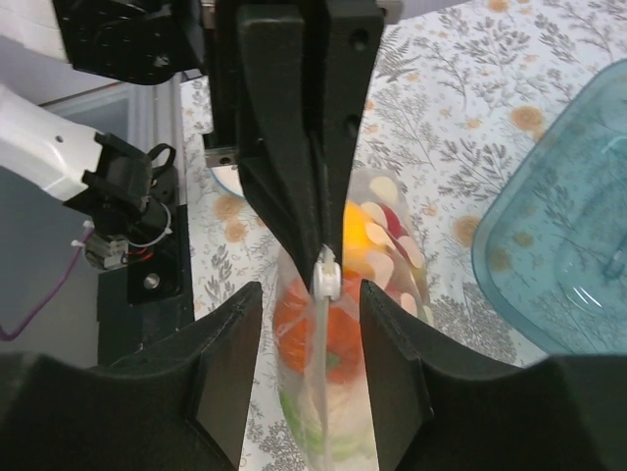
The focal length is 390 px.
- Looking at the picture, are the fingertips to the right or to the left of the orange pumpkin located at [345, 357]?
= left
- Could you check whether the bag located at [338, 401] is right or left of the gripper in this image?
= right
